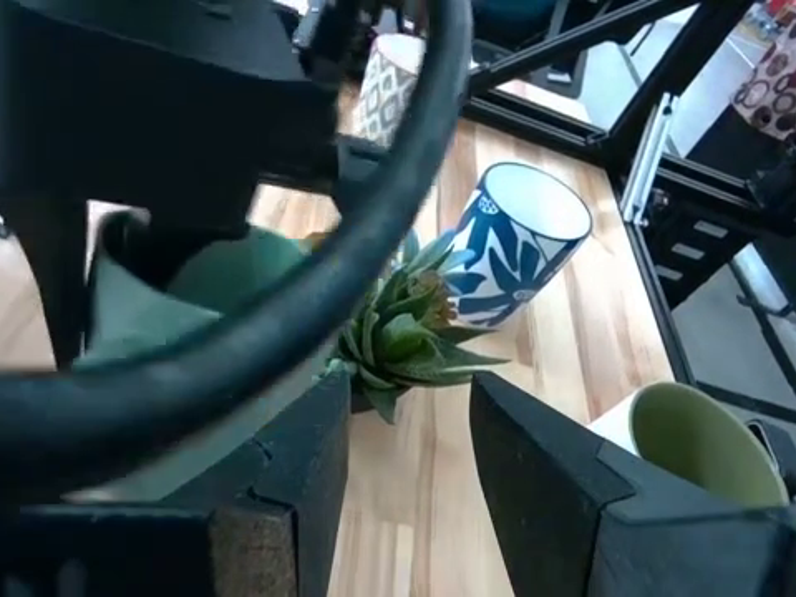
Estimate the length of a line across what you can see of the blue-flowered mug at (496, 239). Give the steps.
Physical size ≈ 7.4 cm
Opposite edges: (465, 213), (546, 281)
Size in pixels = sqrt((546 - 465)^2 + (281 - 213)^2) = 106 px
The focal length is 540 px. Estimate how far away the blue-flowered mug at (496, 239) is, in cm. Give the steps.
Distance = focal length * physical size / size in pixels = 540 * 7.4 / 106 = 37.7 cm
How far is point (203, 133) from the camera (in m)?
0.093
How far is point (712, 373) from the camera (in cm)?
186.5
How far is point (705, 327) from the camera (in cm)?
204.2
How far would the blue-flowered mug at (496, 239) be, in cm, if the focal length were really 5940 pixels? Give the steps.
Distance = focal length * physical size / size in pixels = 5940 * 7.4 / 106 = 414.7 cm
